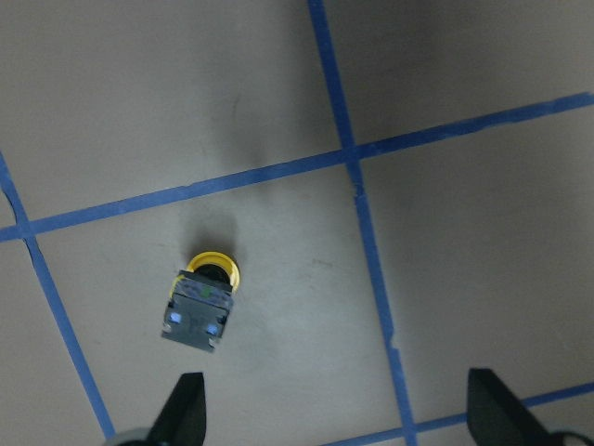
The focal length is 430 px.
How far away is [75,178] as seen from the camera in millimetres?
282

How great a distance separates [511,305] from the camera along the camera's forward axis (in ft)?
1.032

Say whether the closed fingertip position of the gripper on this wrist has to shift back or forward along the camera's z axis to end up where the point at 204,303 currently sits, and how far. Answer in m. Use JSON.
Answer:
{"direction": "forward", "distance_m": 0.103}

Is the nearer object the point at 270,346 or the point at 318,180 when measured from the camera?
the point at 318,180

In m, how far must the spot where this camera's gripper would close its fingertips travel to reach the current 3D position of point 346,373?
0.173

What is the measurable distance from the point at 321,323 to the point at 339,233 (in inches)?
2.70

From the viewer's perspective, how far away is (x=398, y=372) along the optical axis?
32.4 centimetres

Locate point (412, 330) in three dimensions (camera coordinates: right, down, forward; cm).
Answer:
(8.2, 8.0, 31.7)

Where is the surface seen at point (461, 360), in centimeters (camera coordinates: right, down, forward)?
(12.1, 10.5, 32.4)

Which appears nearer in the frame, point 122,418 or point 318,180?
point 318,180

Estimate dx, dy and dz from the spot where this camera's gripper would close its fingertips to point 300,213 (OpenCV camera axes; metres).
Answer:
(-0.012, -0.065, 0.132)

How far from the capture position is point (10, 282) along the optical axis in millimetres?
296

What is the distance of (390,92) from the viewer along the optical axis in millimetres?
277

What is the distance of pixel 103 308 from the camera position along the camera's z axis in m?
0.303

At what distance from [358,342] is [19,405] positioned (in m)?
0.258

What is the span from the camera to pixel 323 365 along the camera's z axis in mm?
320

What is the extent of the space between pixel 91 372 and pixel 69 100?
19.2 centimetres

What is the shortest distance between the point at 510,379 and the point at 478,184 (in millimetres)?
156

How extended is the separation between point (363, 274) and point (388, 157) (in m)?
0.084

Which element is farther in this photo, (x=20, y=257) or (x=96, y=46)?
(x=20, y=257)

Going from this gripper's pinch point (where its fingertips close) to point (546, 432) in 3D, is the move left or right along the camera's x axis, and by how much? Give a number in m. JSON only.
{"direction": "right", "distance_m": 0.052}

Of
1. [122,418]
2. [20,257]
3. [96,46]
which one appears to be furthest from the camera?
[122,418]

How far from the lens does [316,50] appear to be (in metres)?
0.269

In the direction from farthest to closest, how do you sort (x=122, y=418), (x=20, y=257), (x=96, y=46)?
(x=122, y=418)
(x=20, y=257)
(x=96, y=46)

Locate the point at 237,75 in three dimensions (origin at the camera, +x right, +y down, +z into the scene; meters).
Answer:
(-0.040, -0.092, 0.271)

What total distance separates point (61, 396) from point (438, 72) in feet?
1.154

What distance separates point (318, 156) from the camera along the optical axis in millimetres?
285
